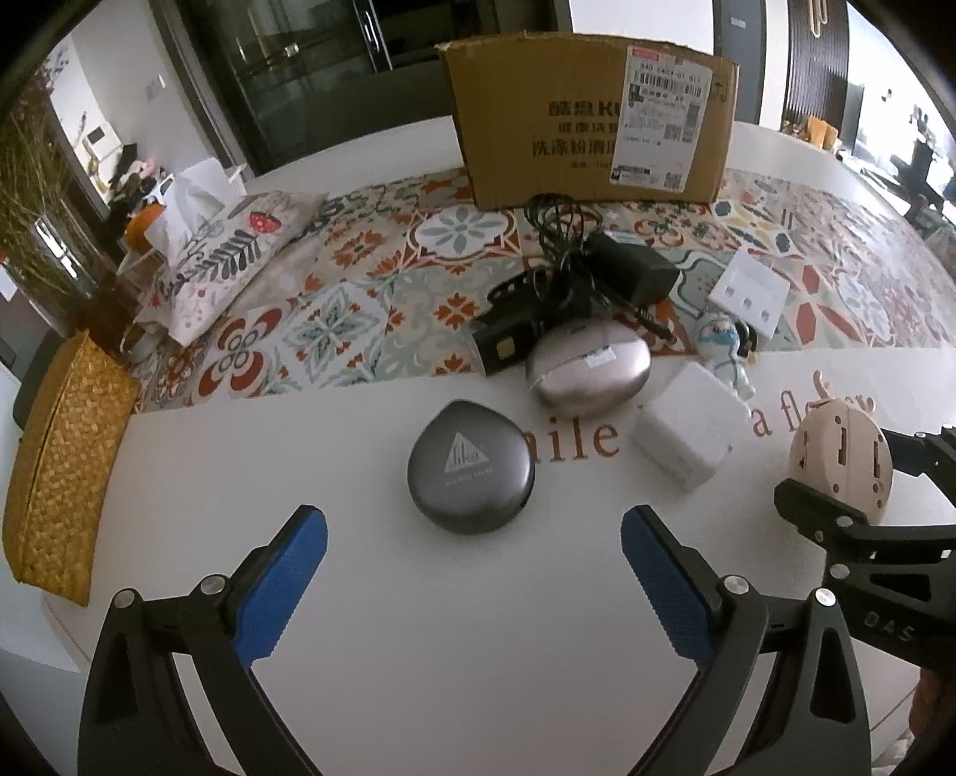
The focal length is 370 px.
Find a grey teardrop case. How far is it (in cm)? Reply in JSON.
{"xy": [469, 462], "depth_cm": 14.7}
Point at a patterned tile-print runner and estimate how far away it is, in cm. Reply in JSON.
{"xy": [376, 295], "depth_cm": 25.6}
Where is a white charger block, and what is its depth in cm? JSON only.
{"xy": [692, 424], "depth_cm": 13.6}
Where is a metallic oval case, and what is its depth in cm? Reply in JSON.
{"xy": [589, 365], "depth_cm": 15.9}
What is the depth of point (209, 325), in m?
0.271
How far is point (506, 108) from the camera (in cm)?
20.1
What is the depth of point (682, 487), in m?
0.149
